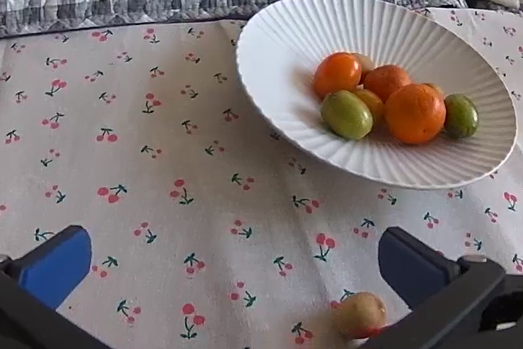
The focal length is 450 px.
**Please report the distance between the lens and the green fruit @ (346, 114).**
0.280 m

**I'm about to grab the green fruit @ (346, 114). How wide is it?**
0.035 m

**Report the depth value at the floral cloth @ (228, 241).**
0.246 m

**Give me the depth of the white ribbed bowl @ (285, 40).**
0.344 m

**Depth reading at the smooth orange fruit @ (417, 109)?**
0.279 m

